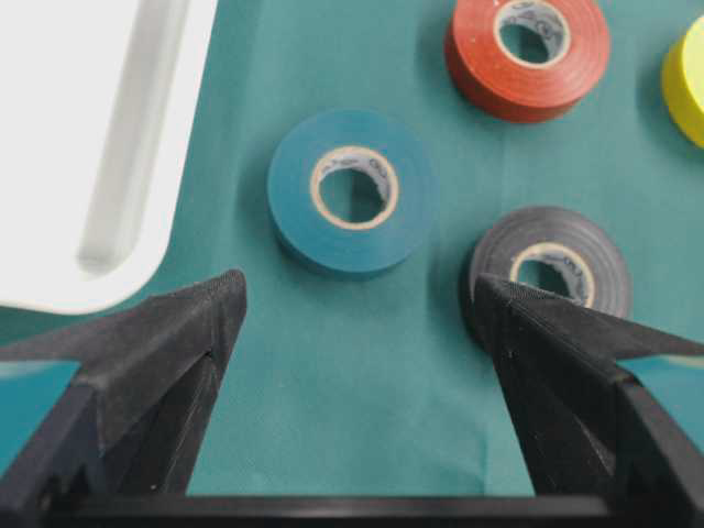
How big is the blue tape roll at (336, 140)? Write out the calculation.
True size ≈ 7.2 cm
Opposite edges: (350, 110), (350, 276)
Apparent size = 276 - 110 = 166 px
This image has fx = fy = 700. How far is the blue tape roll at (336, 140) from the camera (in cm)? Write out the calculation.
Depth = focal length × true size / apparent size = 700 × 7.2 / 166 = 30.4 cm
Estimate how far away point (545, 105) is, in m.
0.312
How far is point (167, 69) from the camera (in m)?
0.302
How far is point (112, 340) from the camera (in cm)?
11.1
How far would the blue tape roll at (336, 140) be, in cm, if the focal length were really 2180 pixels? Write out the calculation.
Depth = focal length × true size / apparent size = 2180 × 7.2 / 166 = 94.6 cm
